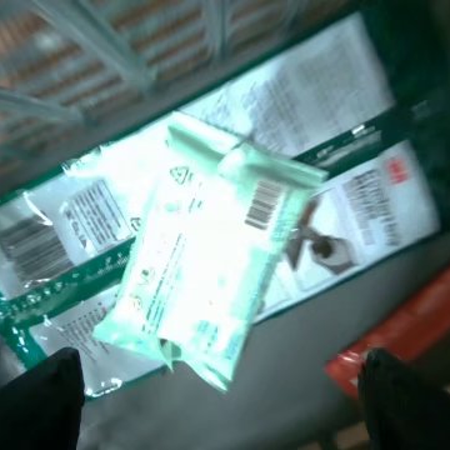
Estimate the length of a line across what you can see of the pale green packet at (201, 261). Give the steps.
Actual span ~ 12.9 cm
Endpoints: (161, 359), (250, 145)
Apparent span = sqrt((250 - 161)**2 + (359 - 145)**2) = 232 px
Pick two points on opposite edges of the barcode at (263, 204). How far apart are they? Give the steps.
Actual span ~ 2.5 cm
Endpoints: (256, 228), (271, 183)
Apparent span = sqrt((271 - 256)**2 + (228 - 183)**2) = 47 px
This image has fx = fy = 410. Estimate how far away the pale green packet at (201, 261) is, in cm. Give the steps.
Distance from the camera = focal length * actual span / apparent span = 410 * 12.9 / 232 = 22.8 cm
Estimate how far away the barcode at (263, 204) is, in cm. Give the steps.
Distance from the camera = focal length * actual span / apparent span = 410 * 2.5 / 47 = 21.8 cm
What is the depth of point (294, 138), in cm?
21.6
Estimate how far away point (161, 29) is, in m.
0.125
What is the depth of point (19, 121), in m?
0.151
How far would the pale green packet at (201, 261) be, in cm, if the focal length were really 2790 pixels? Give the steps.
Distance from the camera = focal length * actual span / apparent span = 2790 * 12.9 / 232 = 155.1 cm
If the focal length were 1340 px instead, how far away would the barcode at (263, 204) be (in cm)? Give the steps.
Distance from the camera = focal length * actual span / apparent span = 1340 * 2.5 / 47 = 71.3 cm
